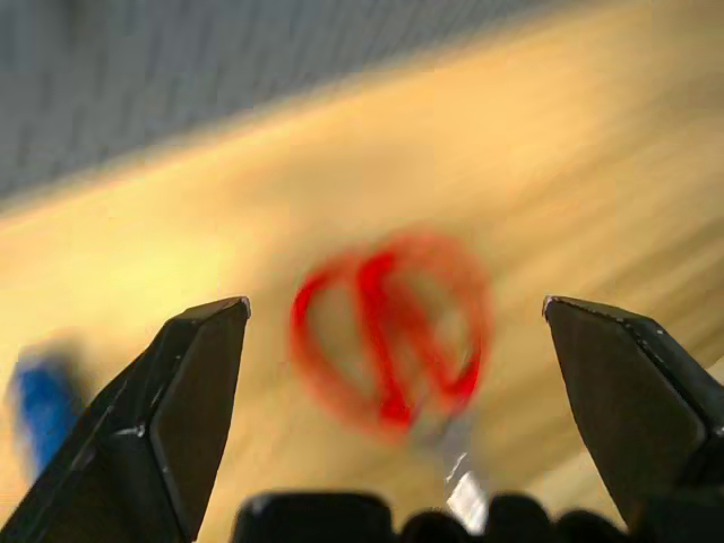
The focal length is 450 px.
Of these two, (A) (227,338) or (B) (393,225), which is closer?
(A) (227,338)

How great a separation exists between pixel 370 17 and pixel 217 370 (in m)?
0.22

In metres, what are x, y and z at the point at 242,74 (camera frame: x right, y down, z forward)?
(-0.063, -0.106, 0.236)

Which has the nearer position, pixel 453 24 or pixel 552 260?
pixel 552 260

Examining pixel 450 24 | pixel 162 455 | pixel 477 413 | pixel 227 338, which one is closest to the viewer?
pixel 162 455

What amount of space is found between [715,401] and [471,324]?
0.462ft

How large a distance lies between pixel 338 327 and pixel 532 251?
10.2 cm

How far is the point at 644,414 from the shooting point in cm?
7.2

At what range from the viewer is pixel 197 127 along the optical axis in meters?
0.25

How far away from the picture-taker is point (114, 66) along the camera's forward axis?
0.667 ft

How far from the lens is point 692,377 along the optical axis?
0.220 feet

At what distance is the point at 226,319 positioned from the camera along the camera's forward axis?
90mm

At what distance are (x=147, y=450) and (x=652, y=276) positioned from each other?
9.17 inches

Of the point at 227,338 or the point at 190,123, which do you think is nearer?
the point at 227,338

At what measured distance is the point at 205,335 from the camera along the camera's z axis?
3.09 inches

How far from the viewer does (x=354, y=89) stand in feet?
0.85

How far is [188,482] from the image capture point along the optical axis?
2.73 inches

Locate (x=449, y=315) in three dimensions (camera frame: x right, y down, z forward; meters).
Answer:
(0.040, 0.019, 0.206)

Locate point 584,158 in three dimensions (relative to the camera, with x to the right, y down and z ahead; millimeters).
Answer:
(122, -63, 242)

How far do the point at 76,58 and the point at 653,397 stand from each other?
0.787 ft

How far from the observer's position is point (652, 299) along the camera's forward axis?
0.21 metres

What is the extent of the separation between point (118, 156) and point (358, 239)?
0.465 ft

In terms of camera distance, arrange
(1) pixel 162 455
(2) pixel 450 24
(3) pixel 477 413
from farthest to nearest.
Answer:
1. (2) pixel 450 24
2. (3) pixel 477 413
3. (1) pixel 162 455
